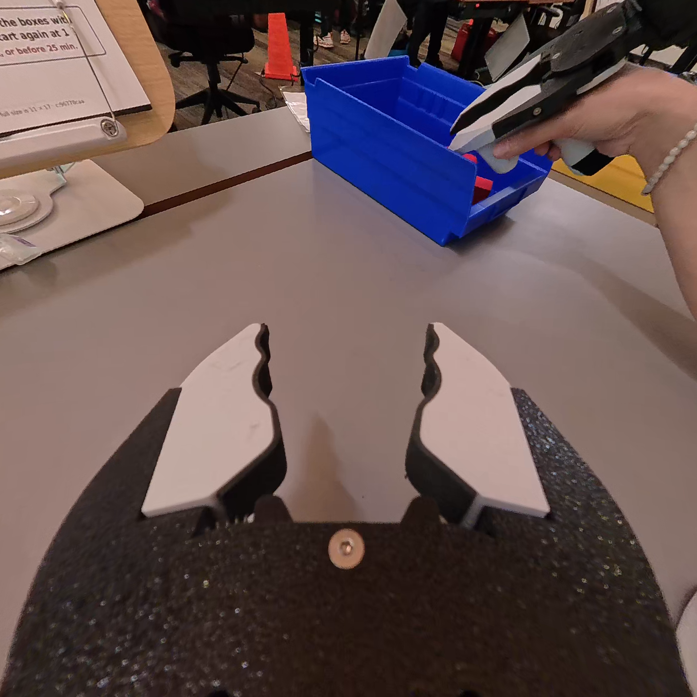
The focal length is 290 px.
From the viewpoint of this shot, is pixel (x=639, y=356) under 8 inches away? no
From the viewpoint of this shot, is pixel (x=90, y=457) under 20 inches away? yes
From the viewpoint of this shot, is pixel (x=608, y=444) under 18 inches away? yes
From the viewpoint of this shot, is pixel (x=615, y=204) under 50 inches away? yes
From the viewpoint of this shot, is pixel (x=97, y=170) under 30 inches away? yes
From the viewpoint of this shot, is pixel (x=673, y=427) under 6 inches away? no
